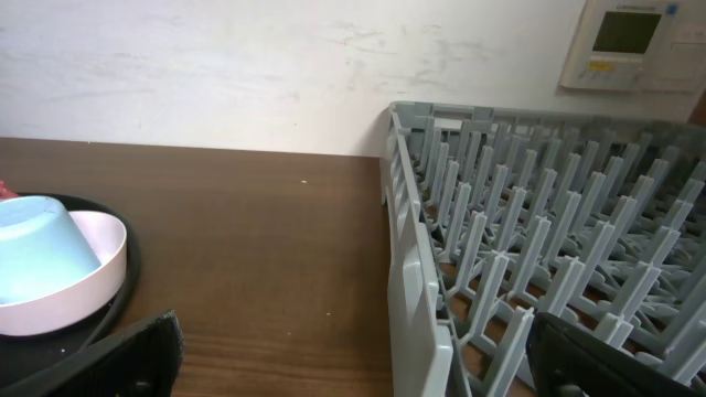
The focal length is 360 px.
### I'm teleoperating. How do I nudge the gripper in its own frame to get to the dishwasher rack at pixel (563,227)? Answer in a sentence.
It's 220 mm right, 111 mm down and 253 mm forward in the gripper's frame.

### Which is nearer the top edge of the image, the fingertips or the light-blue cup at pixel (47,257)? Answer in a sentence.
The light-blue cup at pixel (47,257) is closer to the top edge than the fingertips.

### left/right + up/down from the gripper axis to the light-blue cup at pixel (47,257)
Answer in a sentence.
In the gripper's own frame, pointing the fingers straight at the light-blue cup at pixel (47,257) calls for a shift of 226 mm left and 80 mm down.

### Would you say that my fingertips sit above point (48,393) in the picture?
Yes.

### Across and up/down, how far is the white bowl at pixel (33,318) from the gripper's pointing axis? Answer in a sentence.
The sideways and vertical offset from the gripper's axis to the white bowl at pixel (33,318) is 232 mm left and 117 mm down.

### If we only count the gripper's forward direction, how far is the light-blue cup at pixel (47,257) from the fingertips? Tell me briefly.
149 mm more.

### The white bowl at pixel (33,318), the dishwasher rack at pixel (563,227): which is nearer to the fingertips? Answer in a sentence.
Pretty sure it's the white bowl.

